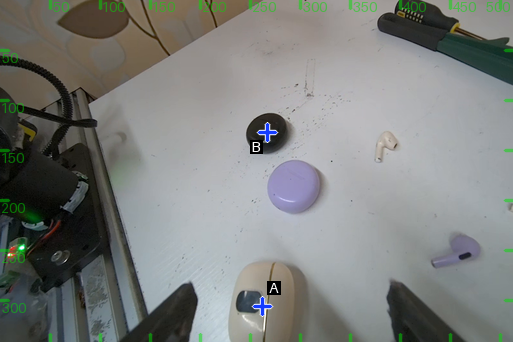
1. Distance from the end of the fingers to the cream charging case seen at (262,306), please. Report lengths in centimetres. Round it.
Around 6cm.
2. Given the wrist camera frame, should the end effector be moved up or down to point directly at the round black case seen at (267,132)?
Up.
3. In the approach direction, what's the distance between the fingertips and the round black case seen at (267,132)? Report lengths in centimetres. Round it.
Around 17cm.
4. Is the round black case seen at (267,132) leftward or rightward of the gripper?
Left.
